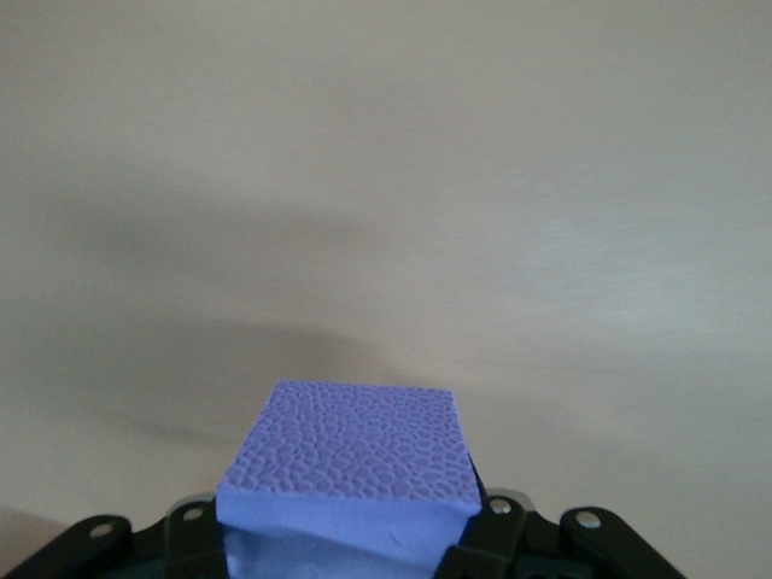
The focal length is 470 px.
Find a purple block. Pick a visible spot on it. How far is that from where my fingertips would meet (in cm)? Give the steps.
Where the fingertips would meet: at (358, 461), depth ≈ 16.4 cm
Purple block: at (357, 467), depth ≈ 11.1 cm
Forward = object depth − fingertip depth = 11.1 − 16.4 = -5.3 cm
Right of the fingertips ≈ 0.3 cm
Down from the fingertips ≈ -1.8 cm
Distance = √(forward² + right² + down²) = √((-5.3)² + 0.3² + (-1.8)²) = 5.6 cm
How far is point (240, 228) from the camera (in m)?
0.234
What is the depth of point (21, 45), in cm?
23.2
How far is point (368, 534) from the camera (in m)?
0.102
